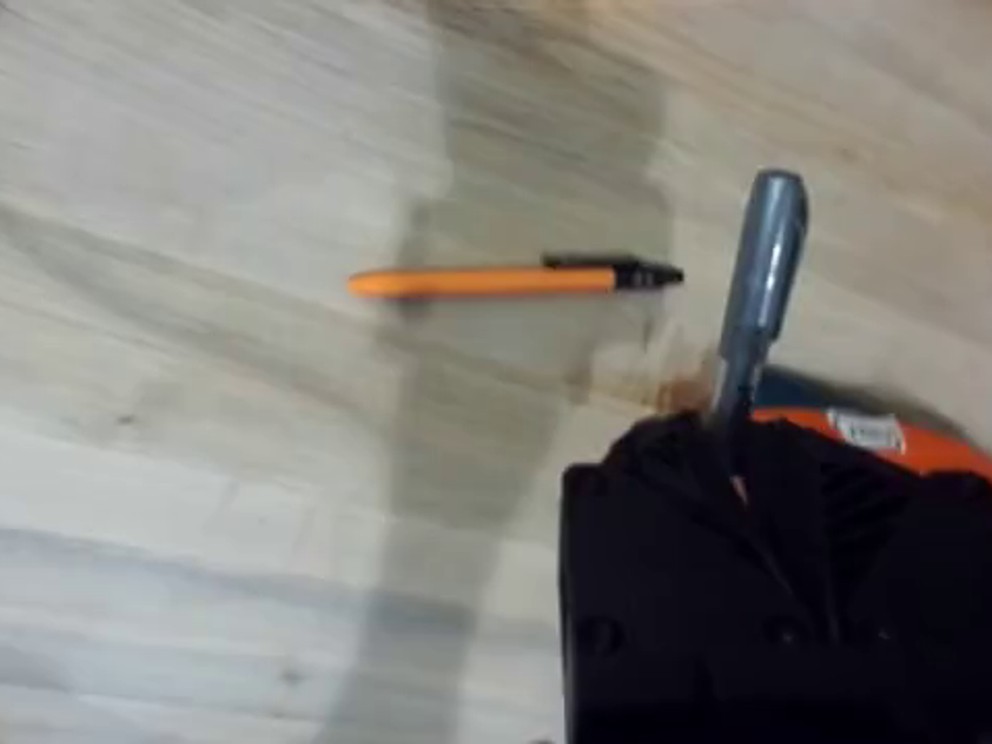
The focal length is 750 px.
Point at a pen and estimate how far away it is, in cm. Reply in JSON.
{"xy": [571, 275], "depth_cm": 32.8}
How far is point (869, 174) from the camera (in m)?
0.349
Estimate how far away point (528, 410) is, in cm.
35.9
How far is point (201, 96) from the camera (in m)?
0.275
